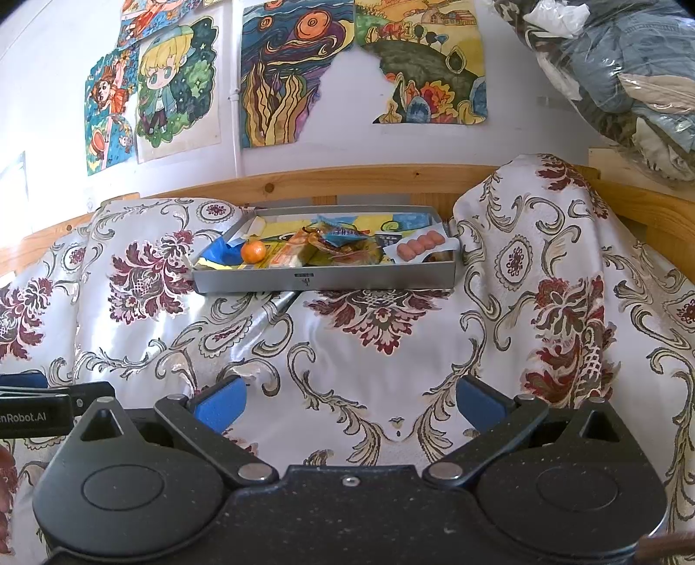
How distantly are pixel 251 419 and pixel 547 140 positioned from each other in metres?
0.739

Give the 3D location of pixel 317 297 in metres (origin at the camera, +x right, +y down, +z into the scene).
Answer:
(-0.041, -0.002, 0.394)

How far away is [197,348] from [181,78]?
2.224 ft

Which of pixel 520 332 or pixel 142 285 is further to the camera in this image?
pixel 142 285

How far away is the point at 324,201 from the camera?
603 mm

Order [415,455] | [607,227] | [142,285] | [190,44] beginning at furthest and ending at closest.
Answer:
[190,44] → [142,285] → [607,227] → [415,455]

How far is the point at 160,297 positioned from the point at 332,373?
0.276m

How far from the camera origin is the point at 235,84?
571 mm

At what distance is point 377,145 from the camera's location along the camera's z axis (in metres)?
0.608

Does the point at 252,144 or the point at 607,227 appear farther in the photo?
the point at 252,144

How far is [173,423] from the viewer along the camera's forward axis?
0.069m

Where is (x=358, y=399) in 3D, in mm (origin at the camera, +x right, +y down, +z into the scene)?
(7, 96, 303)

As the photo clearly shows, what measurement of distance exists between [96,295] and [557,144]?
35.04 inches

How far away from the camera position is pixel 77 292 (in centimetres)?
37.3

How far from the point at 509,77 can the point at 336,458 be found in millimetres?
736

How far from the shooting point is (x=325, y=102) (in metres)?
0.583

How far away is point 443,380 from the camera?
29.9cm

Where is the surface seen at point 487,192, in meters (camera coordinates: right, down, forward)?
(0.209, -0.165, 0.449)

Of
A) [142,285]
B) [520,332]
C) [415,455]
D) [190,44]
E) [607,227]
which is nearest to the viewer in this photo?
[415,455]

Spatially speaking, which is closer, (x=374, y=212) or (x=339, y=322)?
(x=339, y=322)

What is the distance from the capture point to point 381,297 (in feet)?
1.228

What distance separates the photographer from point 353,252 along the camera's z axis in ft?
1.442

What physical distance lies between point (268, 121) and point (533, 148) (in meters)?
0.570
